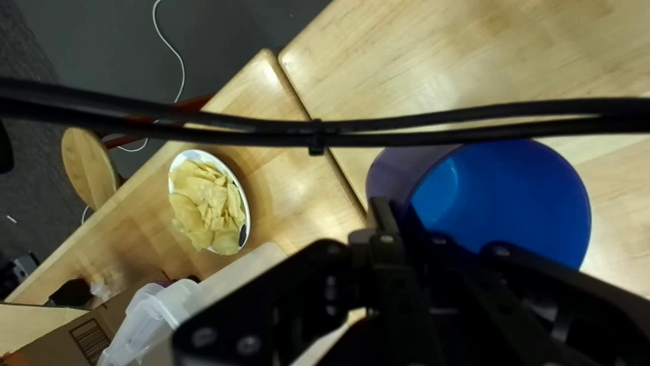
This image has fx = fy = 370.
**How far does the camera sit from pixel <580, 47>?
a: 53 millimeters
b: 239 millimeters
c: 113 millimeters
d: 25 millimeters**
b

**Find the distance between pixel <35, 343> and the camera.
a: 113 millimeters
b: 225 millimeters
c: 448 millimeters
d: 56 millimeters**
c

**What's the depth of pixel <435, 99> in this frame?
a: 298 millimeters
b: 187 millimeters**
a

